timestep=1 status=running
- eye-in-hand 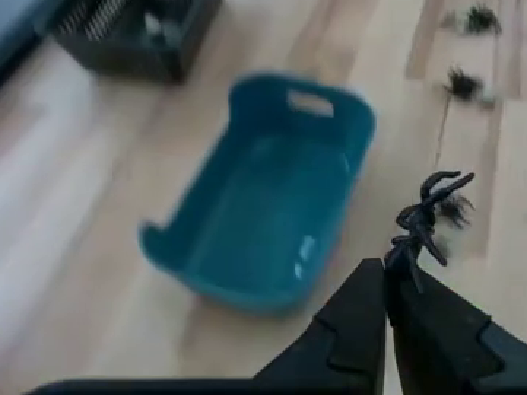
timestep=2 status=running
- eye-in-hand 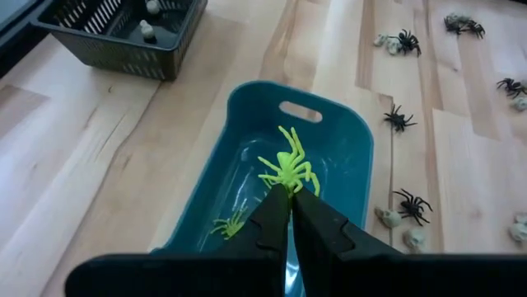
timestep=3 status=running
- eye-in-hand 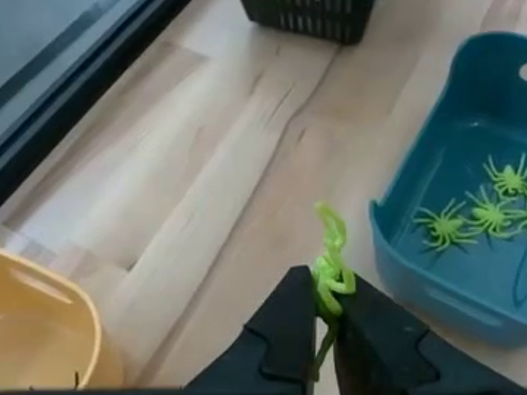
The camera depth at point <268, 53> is 34.0 centimeters.
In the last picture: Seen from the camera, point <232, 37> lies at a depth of 35.2 centimeters.
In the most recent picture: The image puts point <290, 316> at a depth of 7.9 centimeters.
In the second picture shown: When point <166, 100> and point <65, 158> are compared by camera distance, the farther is point <166, 100>.
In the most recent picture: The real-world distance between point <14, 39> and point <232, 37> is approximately 163.2 centimeters.
